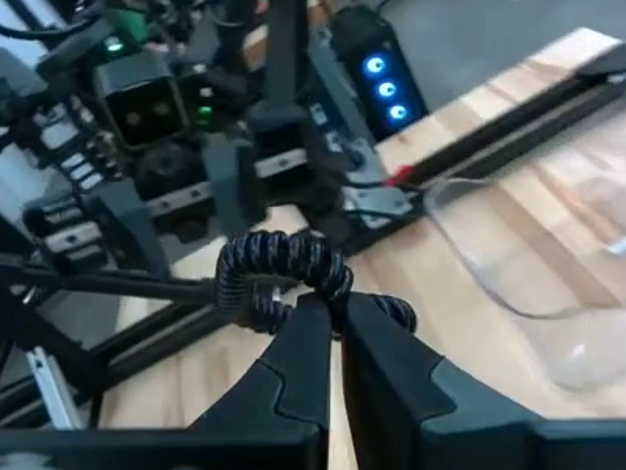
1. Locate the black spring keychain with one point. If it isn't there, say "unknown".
(285, 259)
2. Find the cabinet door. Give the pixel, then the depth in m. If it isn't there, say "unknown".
unknown
